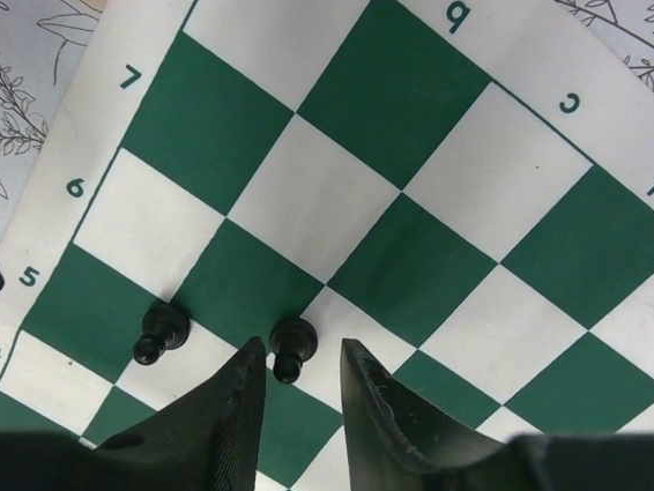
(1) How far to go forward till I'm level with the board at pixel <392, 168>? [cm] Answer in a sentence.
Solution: Only counting the approach direction, the board is forward of the fingertip plane by 3.3 cm.
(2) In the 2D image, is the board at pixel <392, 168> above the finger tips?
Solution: Yes.
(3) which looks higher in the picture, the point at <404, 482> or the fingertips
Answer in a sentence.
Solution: The fingertips are higher in the picture.
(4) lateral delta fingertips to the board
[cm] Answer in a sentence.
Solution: Relative to the jaws, the side-to-side position of the board is 2.5 cm right.
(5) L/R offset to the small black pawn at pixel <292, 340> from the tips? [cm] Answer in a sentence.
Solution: The left/right displacement of the small black pawn at pixel <292, 340> relative to the tool tip is 0.3 cm left.
